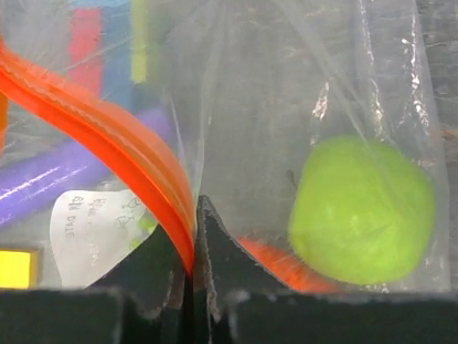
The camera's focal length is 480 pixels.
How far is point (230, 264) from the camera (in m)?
0.091
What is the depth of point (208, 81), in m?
0.318
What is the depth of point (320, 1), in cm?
30.9
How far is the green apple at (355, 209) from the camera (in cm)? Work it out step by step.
Real span ≈ 8.5 cm
Edges: (297, 195), (432, 229)
Apparent span = √((432 - 297)² + (229 - 195)²) = 139 px
Distance from the camera = focal length · real span / apparent span = 480 · 8.5 / 139 = 29.4 cm
